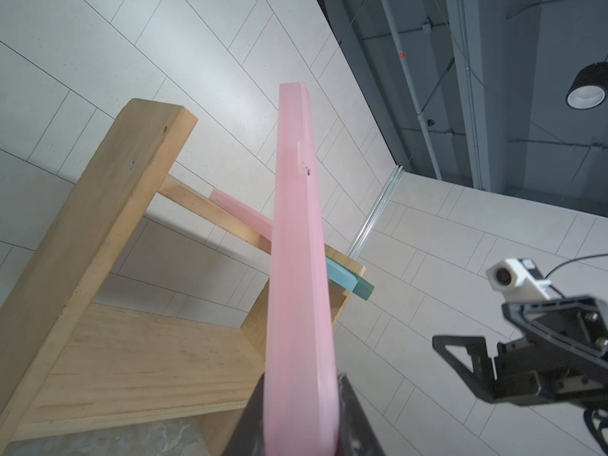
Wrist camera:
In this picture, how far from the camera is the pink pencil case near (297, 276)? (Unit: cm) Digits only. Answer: 9.4
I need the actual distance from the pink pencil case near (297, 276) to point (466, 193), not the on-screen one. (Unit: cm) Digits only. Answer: 97.4
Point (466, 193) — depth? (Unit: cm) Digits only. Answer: 87.8
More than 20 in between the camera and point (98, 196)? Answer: No
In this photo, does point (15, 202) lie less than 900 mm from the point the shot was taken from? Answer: Yes
